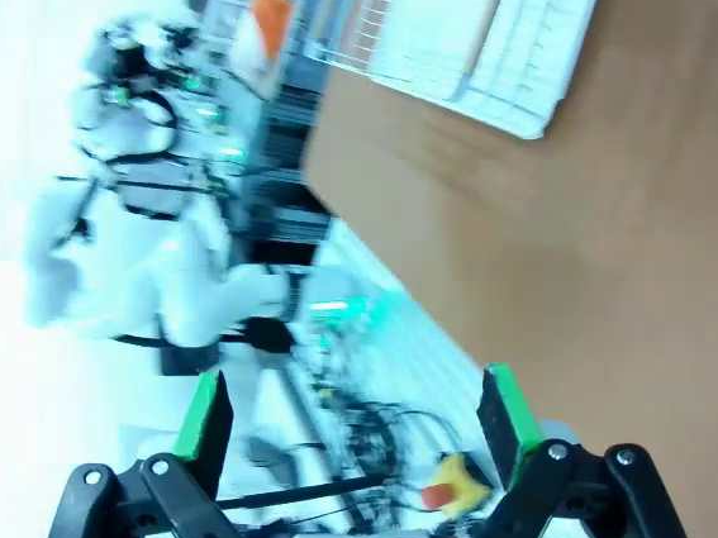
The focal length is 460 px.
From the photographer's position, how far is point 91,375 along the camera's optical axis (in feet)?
9.53

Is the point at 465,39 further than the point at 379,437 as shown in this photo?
No

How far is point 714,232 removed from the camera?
1.013 feet

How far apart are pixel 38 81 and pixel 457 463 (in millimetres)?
4633

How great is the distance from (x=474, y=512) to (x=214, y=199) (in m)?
1.99

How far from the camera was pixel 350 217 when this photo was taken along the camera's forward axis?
85.5cm

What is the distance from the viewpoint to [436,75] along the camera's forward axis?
25.68 inches

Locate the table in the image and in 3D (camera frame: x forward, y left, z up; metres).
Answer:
(588, 210), at (0.429, -0.234, 0.060)

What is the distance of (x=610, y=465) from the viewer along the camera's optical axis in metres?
0.09

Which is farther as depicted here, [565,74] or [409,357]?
[409,357]

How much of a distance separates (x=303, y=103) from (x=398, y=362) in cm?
142.8

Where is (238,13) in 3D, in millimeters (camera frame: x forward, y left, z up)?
(2010, 605, 1283)

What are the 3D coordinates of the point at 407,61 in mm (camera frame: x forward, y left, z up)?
(719, -81, 350)

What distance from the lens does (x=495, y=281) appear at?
0.54 m

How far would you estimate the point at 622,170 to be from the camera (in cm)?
39.3

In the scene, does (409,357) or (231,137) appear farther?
(231,137)

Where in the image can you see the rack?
(488, 34)

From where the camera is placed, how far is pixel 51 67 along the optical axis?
10.919 ft

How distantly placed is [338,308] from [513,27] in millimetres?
639
